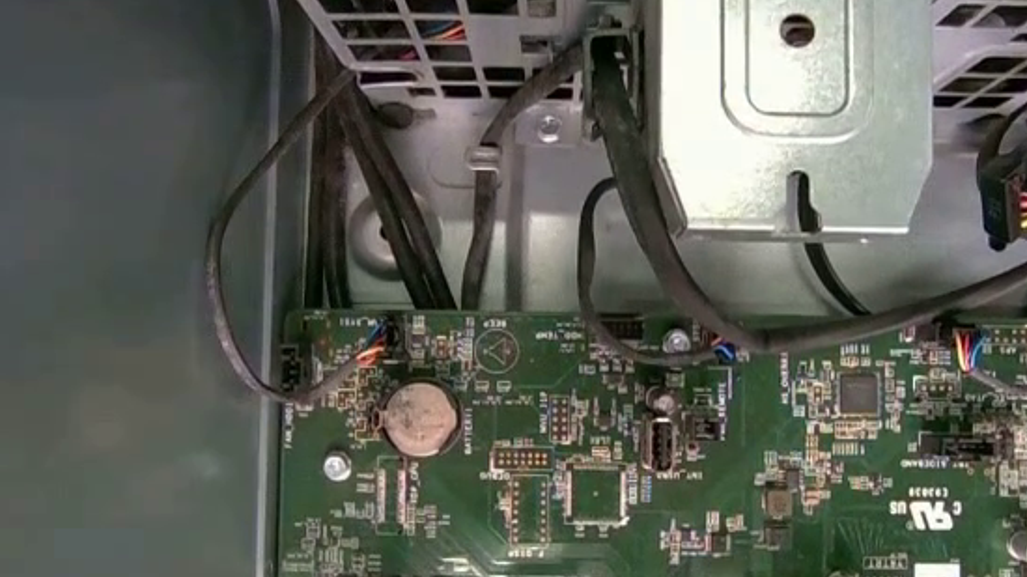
I'm about to grab the coin battery. How wide is it?
Options: 0.04 m | 0.02 m
=> 0.02 m
